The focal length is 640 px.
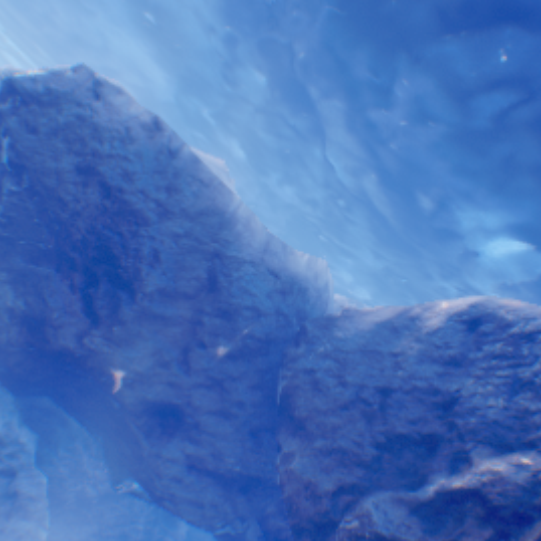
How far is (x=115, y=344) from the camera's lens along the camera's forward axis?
26.7 feet

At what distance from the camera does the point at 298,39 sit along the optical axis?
1253 cm

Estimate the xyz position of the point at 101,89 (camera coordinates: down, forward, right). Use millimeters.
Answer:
(-2238, 7990, -2036)

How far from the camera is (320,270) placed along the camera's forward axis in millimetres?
9469

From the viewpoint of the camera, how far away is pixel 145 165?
7913mm

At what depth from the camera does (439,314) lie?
7.82m

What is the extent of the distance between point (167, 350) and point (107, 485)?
13.7 ft

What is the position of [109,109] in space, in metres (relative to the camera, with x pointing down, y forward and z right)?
(-1.97, 7.91, -1.92)

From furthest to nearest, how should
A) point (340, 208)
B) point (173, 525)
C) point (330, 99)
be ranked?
point (340, 208) → point (330, 99) → point (173, 525)

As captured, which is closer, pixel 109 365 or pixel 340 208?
pixel 109 365

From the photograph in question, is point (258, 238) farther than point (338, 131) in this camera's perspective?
No

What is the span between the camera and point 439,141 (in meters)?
12.0

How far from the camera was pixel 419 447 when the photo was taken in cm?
693

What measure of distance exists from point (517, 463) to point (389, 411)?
1690 millimetres

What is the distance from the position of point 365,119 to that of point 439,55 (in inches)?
132

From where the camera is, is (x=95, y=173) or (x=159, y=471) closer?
(x=95, y=173)

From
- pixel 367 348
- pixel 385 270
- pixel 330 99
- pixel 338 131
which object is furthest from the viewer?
pixel 385 270

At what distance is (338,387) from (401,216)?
8900 mm

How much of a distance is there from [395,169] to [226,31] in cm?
494

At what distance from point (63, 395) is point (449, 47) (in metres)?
7.76

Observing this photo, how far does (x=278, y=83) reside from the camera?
14652mm

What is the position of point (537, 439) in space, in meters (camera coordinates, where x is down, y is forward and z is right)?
(1.62, 6.10, 2.60)

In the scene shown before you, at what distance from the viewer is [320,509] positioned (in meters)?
7.07
